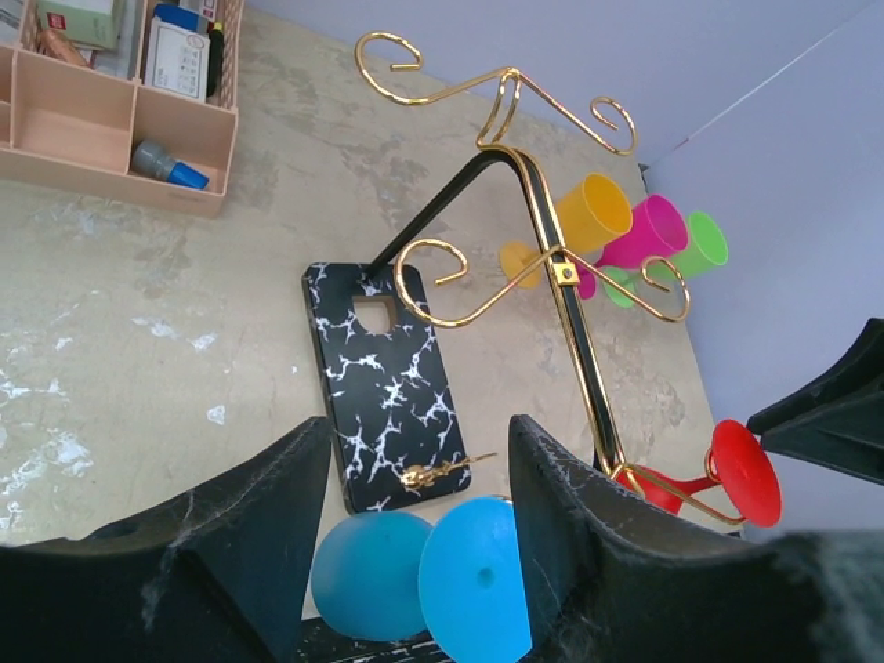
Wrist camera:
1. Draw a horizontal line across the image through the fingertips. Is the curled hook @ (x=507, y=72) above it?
yes
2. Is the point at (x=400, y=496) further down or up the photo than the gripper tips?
down
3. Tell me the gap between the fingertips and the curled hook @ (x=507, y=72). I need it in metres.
0.332
